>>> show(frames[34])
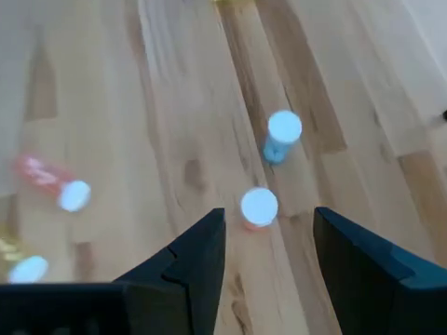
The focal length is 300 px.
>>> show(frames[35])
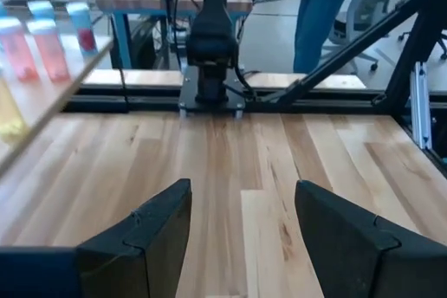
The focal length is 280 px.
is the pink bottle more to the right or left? Left.
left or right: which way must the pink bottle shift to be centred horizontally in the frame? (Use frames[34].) Right.
